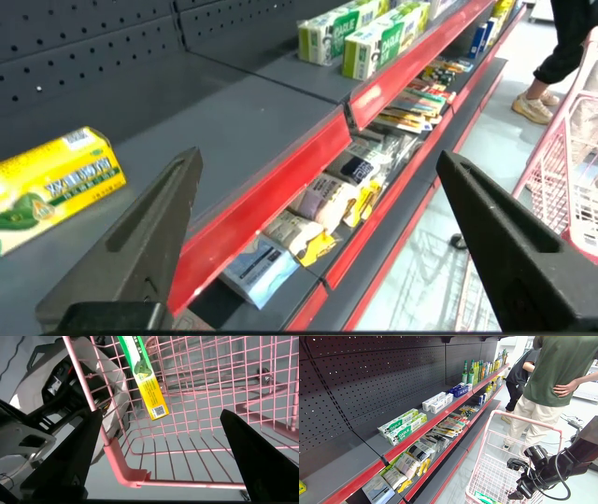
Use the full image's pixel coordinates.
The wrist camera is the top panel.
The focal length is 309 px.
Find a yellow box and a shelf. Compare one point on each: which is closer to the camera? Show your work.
Yellow box: pixel (61, 182), depth ≈ 23.4 cm
Shelf: pixel (254, 121), depth ≈ 33.6 cm
Depths: 23.4 < 33.6
Closer: yellow box
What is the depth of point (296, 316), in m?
0.601
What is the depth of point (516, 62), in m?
2.492
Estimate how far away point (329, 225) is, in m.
0.701
